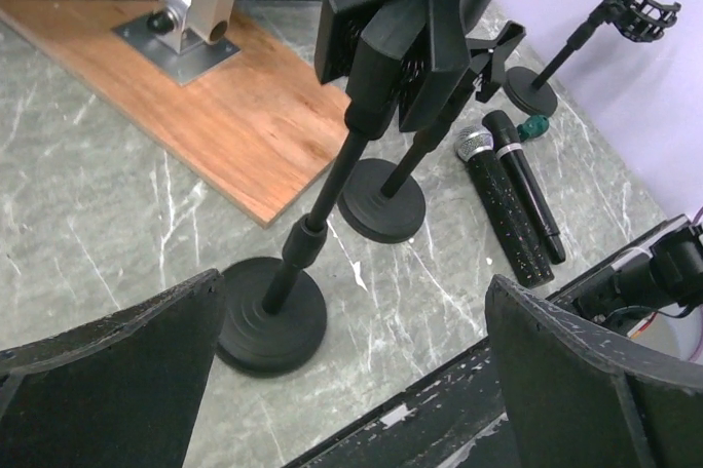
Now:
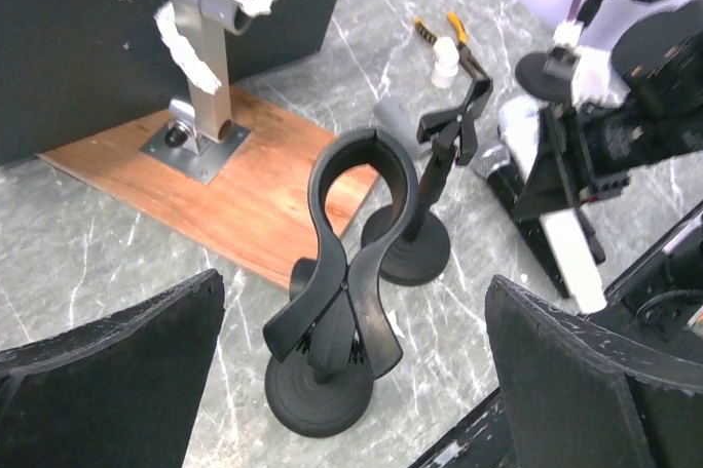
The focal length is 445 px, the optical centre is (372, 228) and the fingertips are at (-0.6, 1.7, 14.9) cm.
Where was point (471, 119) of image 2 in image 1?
[500, 58]
